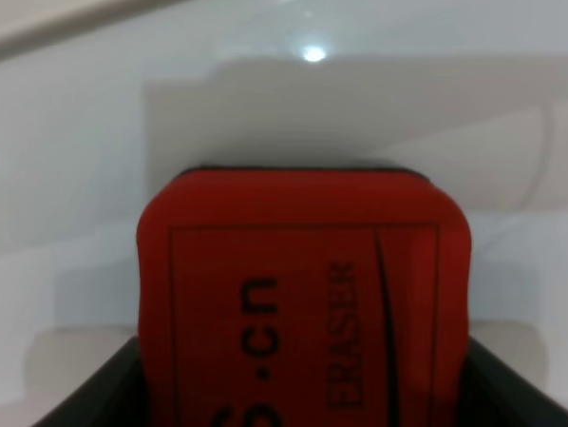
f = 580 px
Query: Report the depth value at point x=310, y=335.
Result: About 9.8 cm.
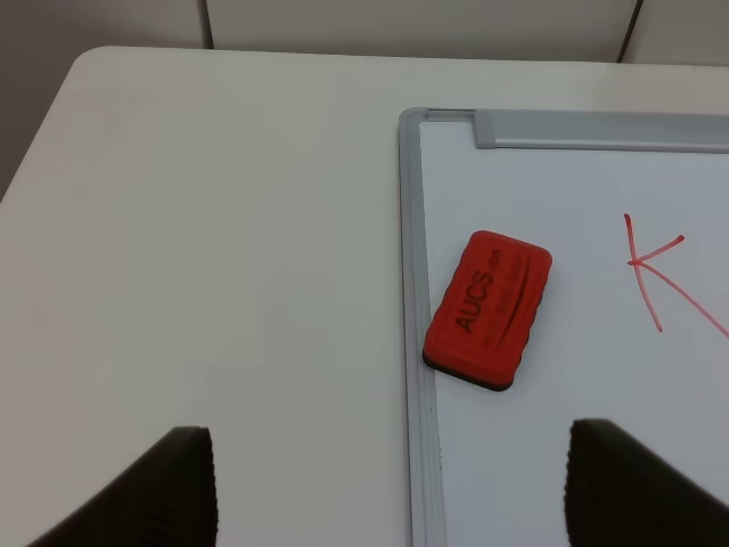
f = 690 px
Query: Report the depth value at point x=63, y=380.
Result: About 42.2 cm.
